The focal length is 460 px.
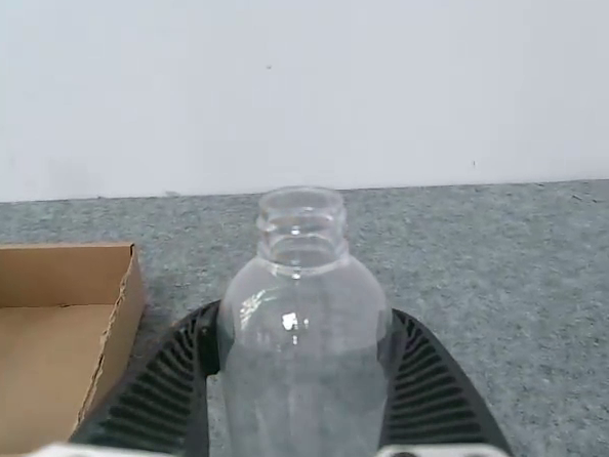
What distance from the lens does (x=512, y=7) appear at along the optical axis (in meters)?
0.44

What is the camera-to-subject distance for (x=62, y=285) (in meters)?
0.34

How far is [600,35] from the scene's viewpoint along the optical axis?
463mm

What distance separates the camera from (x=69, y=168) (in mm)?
475

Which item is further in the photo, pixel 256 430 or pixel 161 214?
pixel 161 214

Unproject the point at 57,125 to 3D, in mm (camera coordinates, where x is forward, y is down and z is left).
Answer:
(453, -100, 239)

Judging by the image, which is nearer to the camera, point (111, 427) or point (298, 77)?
point (111, 427)

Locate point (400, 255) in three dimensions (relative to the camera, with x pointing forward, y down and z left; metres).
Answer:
(0.427, 0.025, -0.089)

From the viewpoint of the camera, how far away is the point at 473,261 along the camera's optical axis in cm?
42.3

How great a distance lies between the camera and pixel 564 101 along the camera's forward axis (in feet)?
1.64

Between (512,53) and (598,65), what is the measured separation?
9.9cm

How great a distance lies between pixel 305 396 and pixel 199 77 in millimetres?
395

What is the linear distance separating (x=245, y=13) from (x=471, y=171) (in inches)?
11.97

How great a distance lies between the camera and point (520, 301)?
1.246 ft

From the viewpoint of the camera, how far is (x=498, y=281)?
401 millimetres

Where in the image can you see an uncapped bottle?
[302, 243]

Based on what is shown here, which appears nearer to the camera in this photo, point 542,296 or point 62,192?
point 542,296
